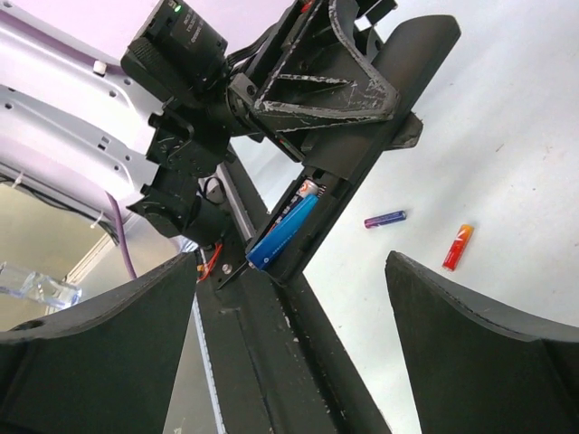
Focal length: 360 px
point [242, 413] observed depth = 14.5 inches.
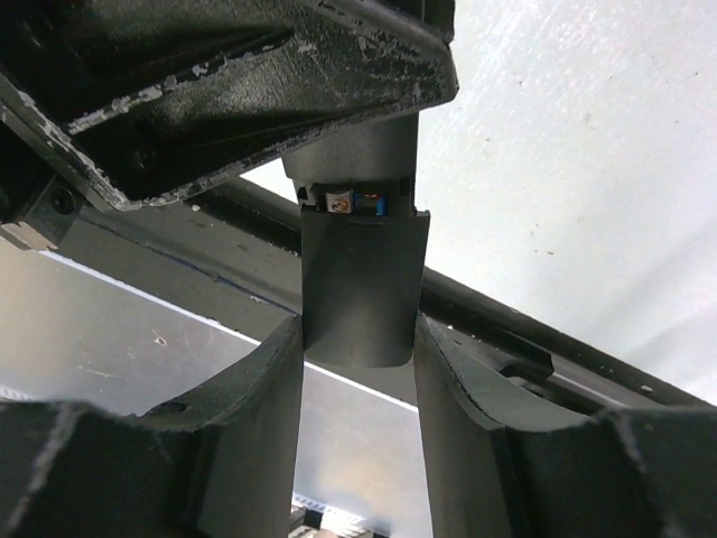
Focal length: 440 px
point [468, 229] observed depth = 11.2 inches.
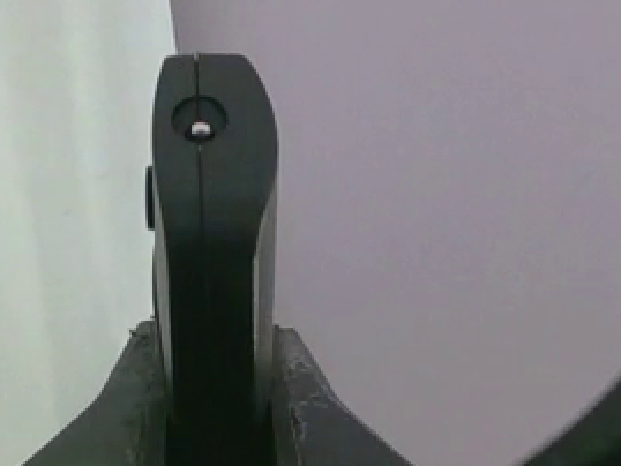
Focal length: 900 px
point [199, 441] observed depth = 4.0 inches.
